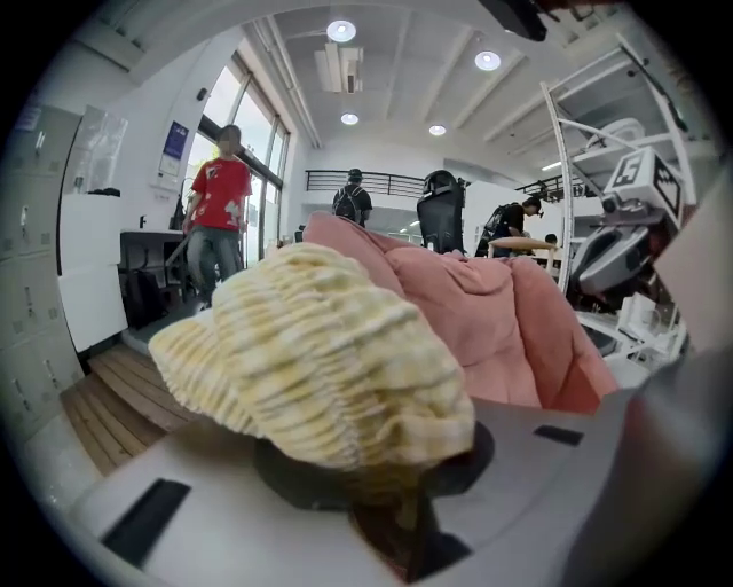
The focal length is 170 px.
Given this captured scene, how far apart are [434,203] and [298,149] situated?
6054 millimetres

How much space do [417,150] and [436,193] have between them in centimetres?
653.9

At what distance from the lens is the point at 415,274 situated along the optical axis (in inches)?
9.84

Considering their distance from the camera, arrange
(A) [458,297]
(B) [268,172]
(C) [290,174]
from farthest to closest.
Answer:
(C) [290,174] → (B) [268,172] → (A) [458,297]

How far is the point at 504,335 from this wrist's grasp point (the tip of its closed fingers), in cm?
35.4

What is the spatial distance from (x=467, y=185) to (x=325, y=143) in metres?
5.868

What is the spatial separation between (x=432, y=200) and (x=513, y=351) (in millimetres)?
1177

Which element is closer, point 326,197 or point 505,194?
point 505,194

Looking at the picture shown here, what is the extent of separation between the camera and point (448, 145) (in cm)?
519.9

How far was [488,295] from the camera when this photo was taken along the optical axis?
29.9cm

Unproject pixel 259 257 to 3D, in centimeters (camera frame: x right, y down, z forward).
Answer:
(-285.7, -96.0, 403.6)

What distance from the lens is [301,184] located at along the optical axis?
17.735 feet

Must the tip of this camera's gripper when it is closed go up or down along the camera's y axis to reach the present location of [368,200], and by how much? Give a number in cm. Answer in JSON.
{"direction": "up", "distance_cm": 126.4}

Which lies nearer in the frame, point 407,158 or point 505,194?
point 505,194

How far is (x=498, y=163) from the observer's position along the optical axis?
5.229 m

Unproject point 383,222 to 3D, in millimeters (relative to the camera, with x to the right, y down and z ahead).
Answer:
(628, -3086, 7164)

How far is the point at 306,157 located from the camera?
5.274 meters

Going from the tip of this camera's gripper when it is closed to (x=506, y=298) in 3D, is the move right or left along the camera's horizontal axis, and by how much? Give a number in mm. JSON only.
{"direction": "right", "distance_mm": 312}

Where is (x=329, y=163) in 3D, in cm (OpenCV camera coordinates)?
(-147.6, -490.9, 549.9)

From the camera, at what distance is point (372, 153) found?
5.372 metres

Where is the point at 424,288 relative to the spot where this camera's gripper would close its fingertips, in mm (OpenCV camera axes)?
(74, -62, 137)

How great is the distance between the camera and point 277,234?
4.914 meters

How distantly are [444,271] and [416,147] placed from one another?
7683 mm

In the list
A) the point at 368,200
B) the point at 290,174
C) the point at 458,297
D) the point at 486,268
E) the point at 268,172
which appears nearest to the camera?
the point at 458,297

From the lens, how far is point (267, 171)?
11.814 feet

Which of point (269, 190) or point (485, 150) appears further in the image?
point (485, 150)

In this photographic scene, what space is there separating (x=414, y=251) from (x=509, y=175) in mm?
9372
